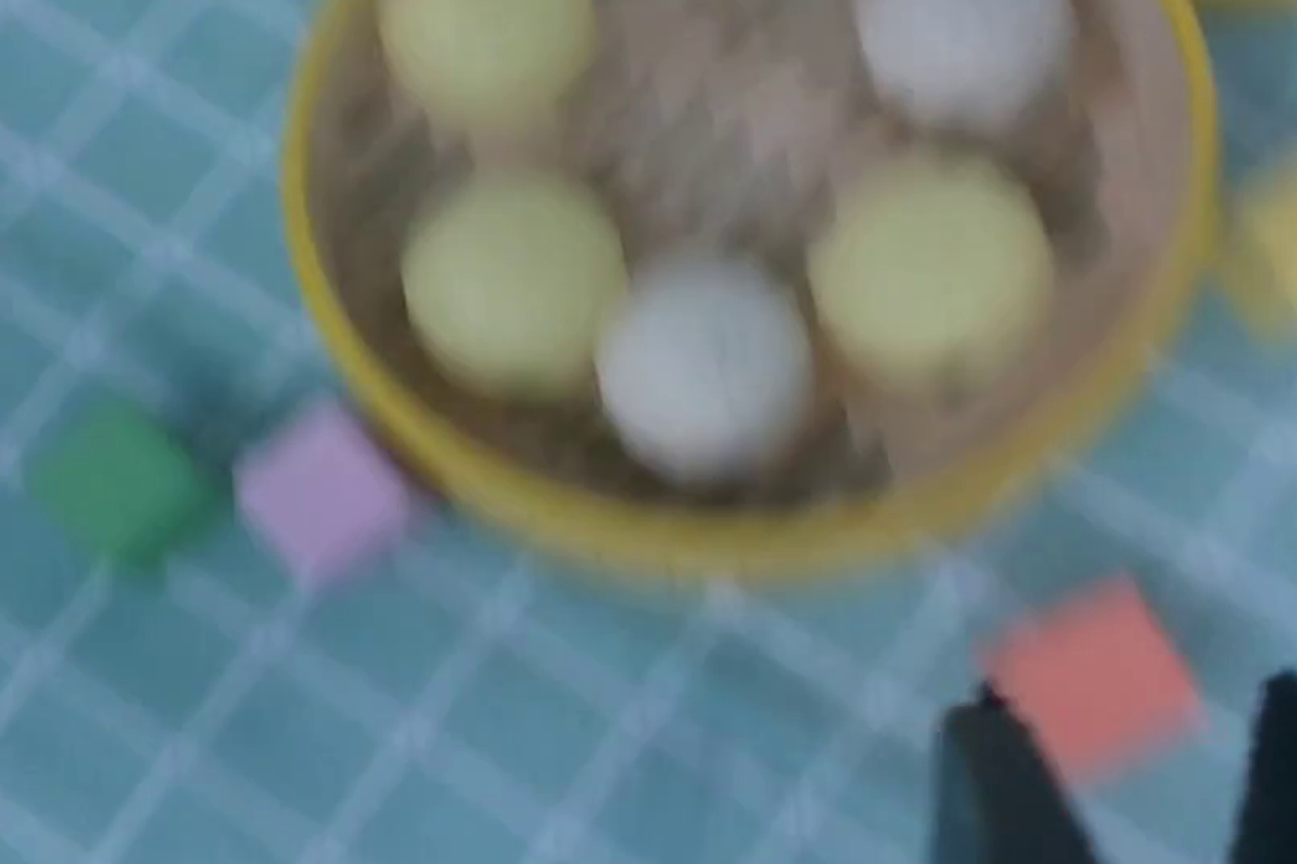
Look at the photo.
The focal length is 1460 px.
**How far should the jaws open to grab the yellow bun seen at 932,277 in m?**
0.059

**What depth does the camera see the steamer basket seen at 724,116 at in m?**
0.415

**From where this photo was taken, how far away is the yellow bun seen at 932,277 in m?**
0.366

